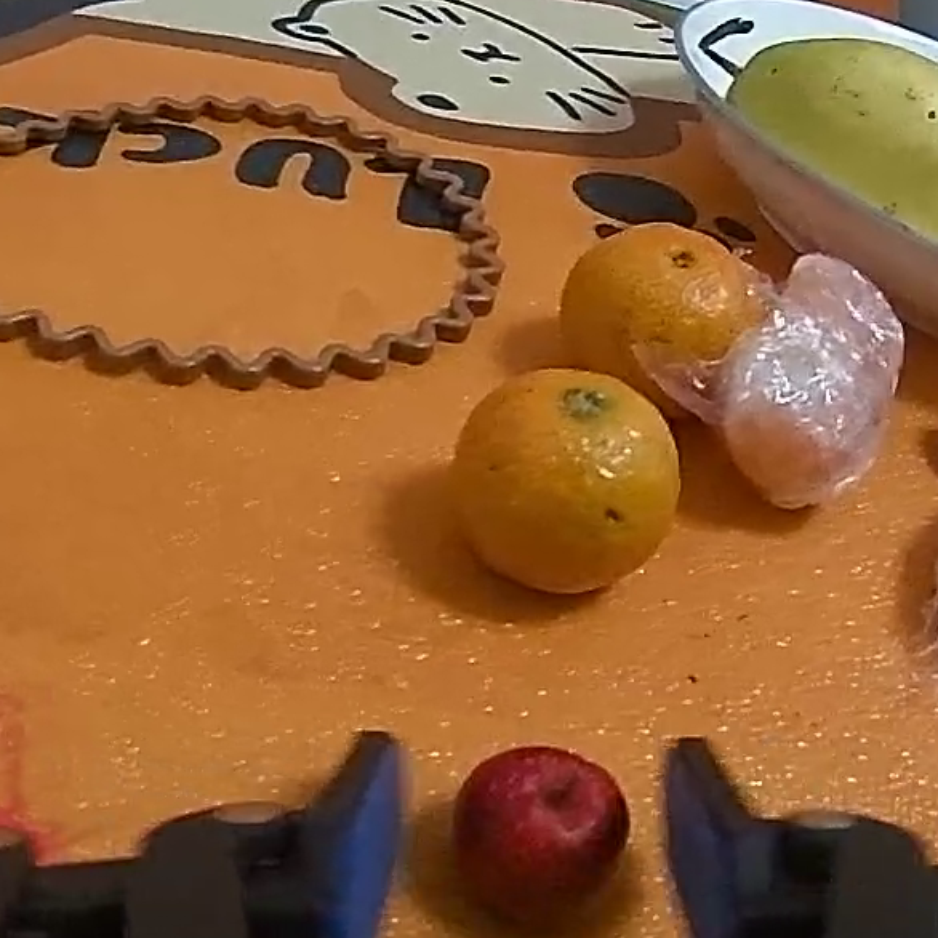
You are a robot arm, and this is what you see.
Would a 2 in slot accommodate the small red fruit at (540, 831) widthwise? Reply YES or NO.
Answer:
YES
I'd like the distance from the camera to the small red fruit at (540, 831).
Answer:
15.3 cm
